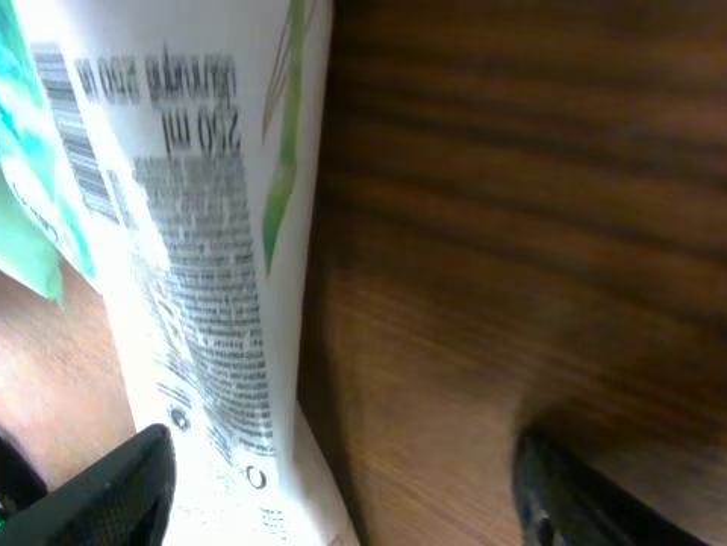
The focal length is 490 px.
Question: What's the depth of the point at 639,103 in this frame?
A: 6.7 cm B: 27.5 cm C: 3.3 cm D: 13.6 cm
Answer: A

Question: What's the depth of the point at 621,58 in this frame?
A: 10.2 cm B: 4.4 cm C: 6.7 cm D: 2.9 cm
Answer: C

Question: What's the depth of the point at 536,106 in this frame?
A: 7.5 cm B: 14.3 cm
Answer: A

Question: What's the depth of the point at 505,519 in this frame?
A: 6.7 cm B: 4.2 cm C: 10.5 cm D: 16.6 cm
Answer: C

